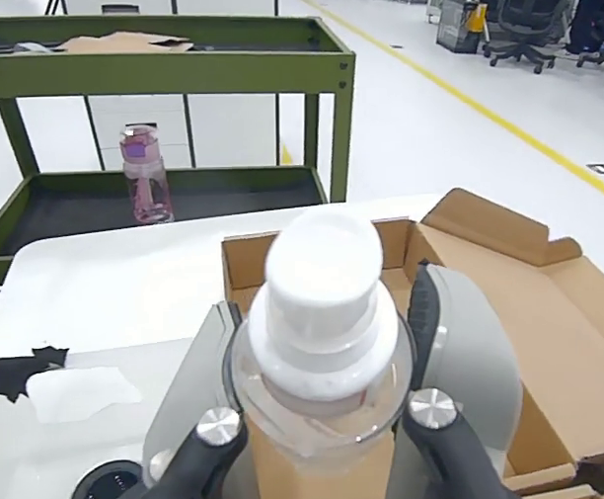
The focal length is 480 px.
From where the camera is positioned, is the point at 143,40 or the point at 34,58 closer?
the point at 34,58

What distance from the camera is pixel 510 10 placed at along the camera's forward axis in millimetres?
3887

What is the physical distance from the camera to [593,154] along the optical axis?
248.4cm

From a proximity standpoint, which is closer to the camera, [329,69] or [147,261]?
[147,261]

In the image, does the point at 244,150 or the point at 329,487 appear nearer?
the point at 329,487

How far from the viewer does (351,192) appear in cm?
206.2

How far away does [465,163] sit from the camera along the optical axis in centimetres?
232.6

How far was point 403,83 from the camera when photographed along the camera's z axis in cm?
345.0

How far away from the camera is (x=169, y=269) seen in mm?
590

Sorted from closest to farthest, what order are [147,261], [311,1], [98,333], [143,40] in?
1. [98,333]
2. [147,261]
3. [143,40]
4. [311,1]

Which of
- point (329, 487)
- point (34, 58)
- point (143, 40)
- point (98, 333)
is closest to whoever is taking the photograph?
point (329, 487)

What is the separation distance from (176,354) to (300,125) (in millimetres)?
2588

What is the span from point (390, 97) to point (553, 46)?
2346 millimetres

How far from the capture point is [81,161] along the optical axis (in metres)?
2.365

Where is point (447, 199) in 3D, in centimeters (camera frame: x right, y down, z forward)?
(16.1, -5.7, 52.9)

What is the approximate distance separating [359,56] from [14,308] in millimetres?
4004

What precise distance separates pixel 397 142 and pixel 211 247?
6.823ft

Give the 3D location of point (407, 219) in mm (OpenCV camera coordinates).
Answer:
(116, -33, 535)

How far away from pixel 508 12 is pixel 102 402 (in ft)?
14.744

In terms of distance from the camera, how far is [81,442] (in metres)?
0.381

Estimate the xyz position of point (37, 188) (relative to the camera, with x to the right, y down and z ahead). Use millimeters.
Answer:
(-617, -139, 1154)

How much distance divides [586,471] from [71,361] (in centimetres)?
36.0

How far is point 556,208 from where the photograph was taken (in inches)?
77.27
